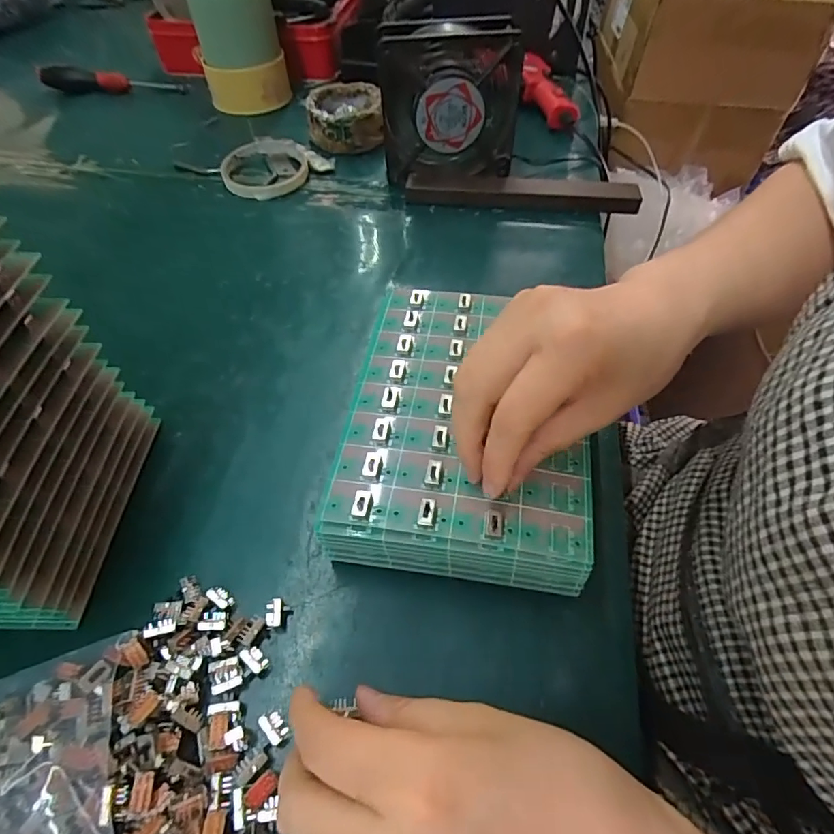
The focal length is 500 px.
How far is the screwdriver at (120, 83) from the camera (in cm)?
63.1
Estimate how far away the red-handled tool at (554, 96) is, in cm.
57.4
